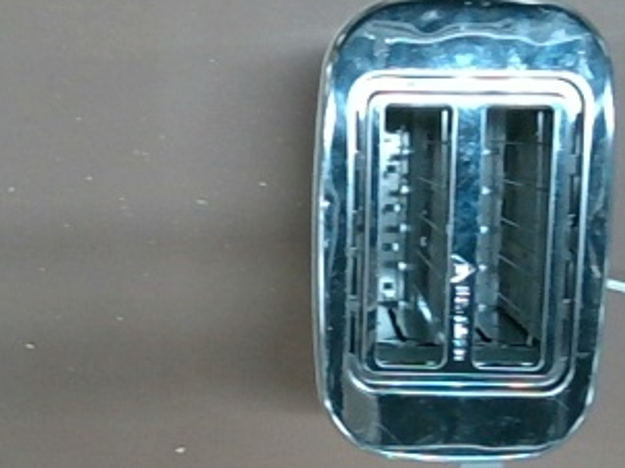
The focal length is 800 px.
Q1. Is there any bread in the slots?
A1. No, they're empty.

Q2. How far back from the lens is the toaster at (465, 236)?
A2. 16.6 inches

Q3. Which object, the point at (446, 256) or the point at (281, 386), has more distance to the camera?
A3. the point at (281, 386)

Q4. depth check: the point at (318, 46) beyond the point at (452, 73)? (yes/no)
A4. yes

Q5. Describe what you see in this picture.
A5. A shiny metal two-slot toaster is seen from above on a brown surface scattered with a few small pale specks.

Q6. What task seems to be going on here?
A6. Unclear, possibly something involving the toaster.

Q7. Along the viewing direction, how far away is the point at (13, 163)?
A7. 23.4 inches

